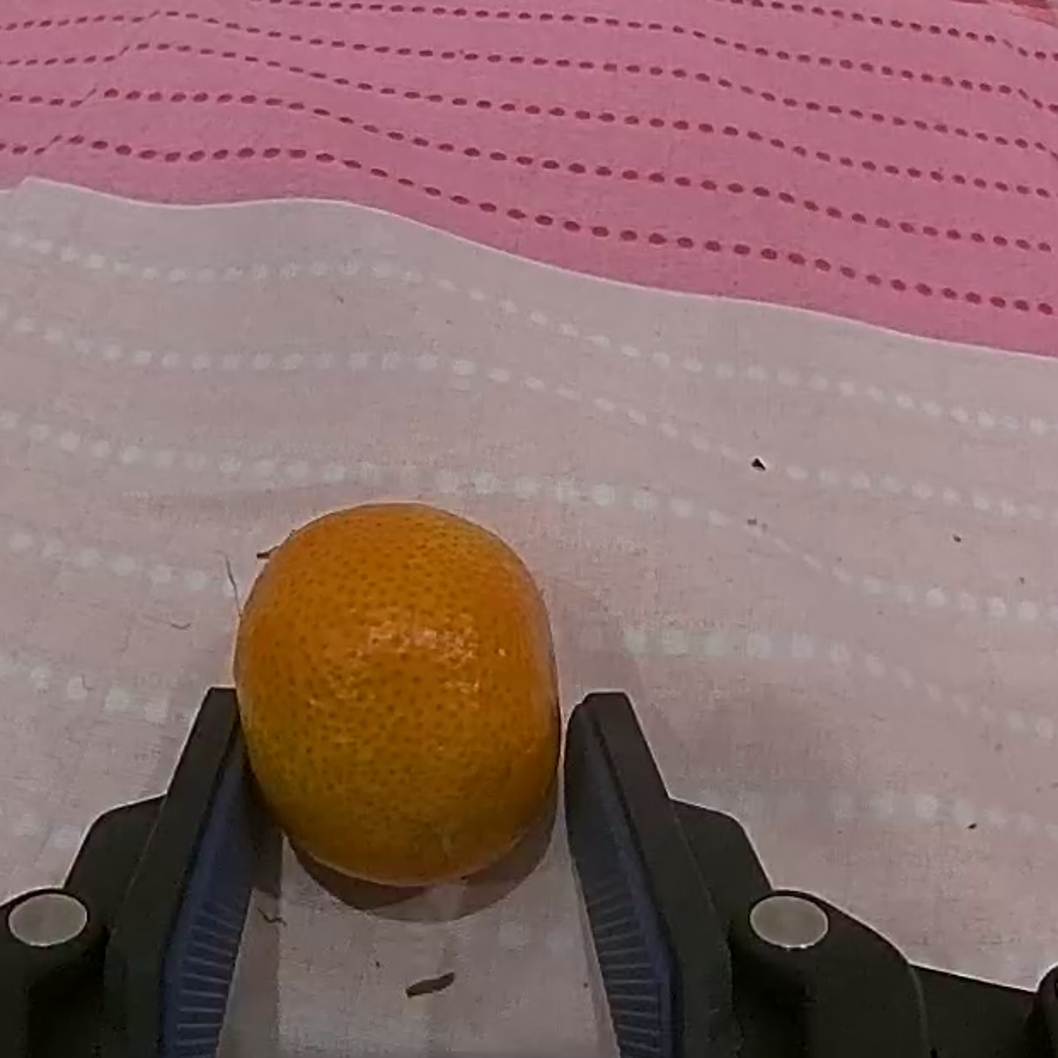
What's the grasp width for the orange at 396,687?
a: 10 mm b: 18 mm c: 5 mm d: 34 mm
d
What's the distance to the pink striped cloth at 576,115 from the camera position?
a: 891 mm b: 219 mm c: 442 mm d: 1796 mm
b
